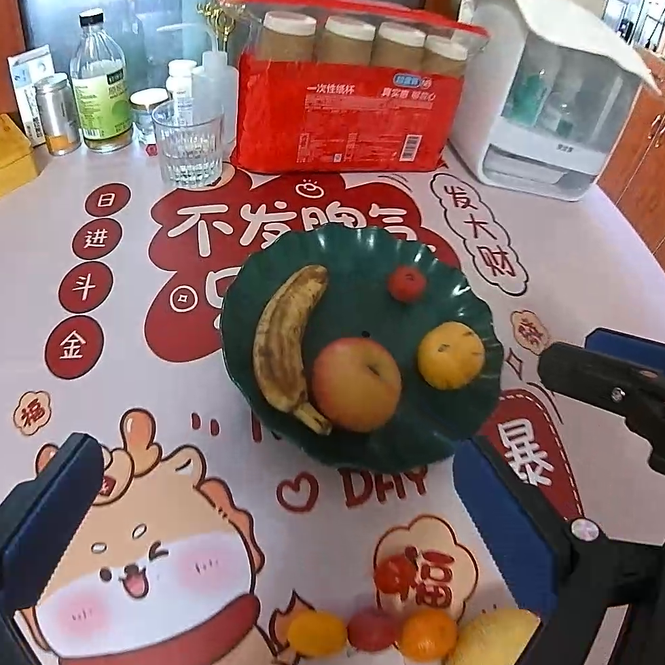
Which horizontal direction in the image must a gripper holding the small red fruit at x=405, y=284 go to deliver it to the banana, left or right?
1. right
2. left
2
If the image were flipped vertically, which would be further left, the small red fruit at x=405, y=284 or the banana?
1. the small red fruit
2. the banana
2
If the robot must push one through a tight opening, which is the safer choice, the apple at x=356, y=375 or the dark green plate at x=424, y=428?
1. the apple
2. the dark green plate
1
